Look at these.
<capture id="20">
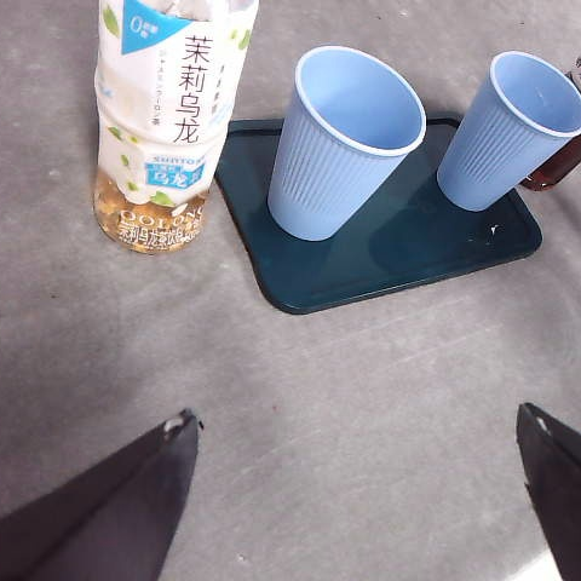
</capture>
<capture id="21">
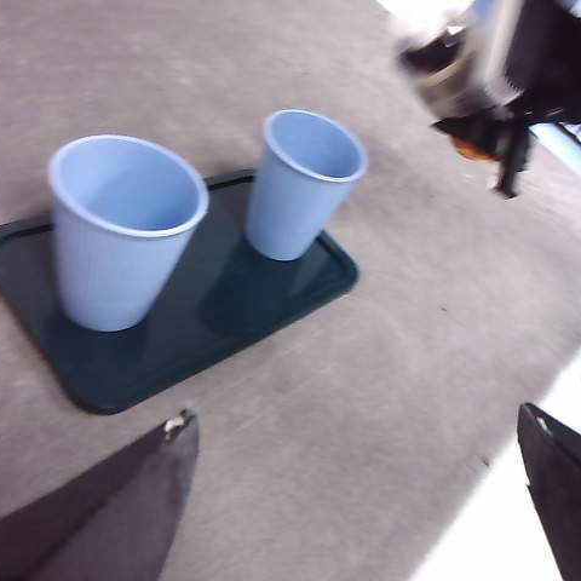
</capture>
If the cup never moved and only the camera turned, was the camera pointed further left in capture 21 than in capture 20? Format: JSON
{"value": "no"}
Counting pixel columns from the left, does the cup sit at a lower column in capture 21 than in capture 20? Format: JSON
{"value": "yes"}
